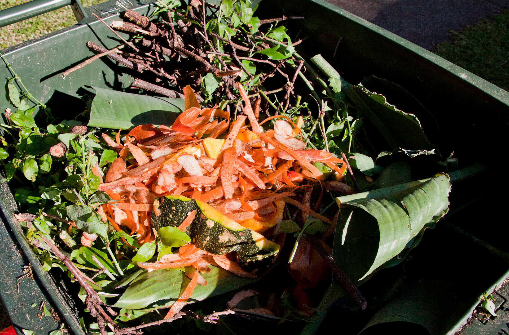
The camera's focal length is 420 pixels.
wondering how long the small green leaflet seen at (87, 220) is
Reply in plain English.
The overall length of the small green leaflet seen at (87, 220) works out to 0.060 metres.
Can you tell whether the small green leaflet seen at (87, 220) is broader than 0.07 metres? (yes/no)
No.
